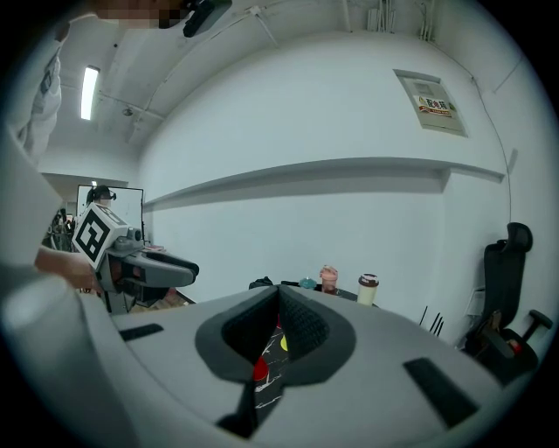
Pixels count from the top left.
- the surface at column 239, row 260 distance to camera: 108 centimetres
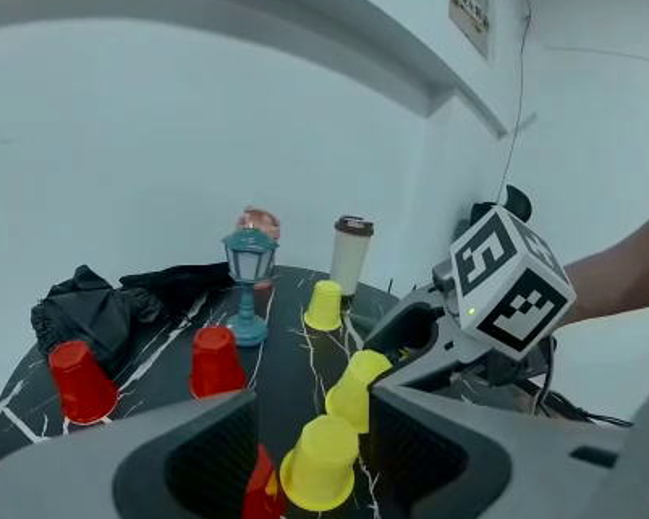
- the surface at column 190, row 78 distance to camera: 45 centimetres
